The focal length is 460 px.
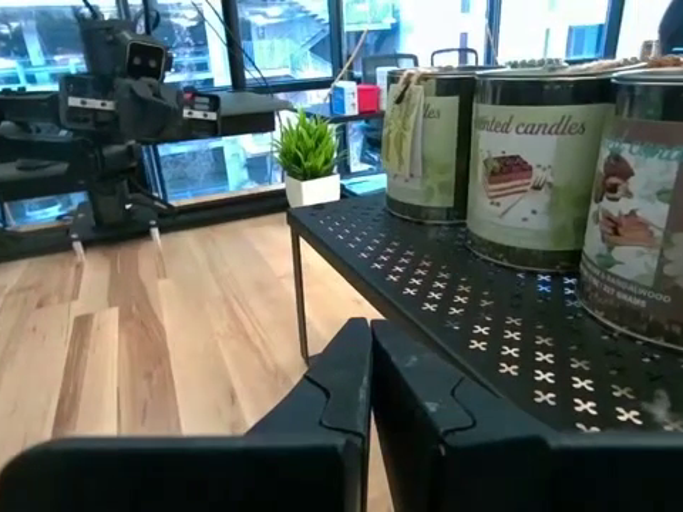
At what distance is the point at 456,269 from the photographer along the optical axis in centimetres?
22.7

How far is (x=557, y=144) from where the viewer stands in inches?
7.80

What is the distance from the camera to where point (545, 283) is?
21.2cm

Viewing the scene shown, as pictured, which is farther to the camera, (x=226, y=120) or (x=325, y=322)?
(x=226, y=120)

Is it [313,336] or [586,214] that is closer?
[586,214]

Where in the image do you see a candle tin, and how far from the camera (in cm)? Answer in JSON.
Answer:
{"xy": [537, 162], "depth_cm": 20.4}

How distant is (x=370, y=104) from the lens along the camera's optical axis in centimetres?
249.5

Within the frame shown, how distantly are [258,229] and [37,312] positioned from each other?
0.306 m

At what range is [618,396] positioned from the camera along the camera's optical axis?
0.143 m

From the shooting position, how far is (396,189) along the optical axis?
11.46 inches

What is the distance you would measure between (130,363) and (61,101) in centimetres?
30.2

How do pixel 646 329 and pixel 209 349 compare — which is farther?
pixel 209 349

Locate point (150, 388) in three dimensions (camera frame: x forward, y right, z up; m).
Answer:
(0.364, -0.154, -0.107)

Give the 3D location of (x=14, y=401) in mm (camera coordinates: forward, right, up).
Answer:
(356, -260, -116)

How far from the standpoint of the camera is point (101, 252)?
640 mm

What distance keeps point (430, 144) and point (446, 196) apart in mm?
32

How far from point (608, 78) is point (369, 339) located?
16.3cm

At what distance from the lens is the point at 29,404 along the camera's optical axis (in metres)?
0.352
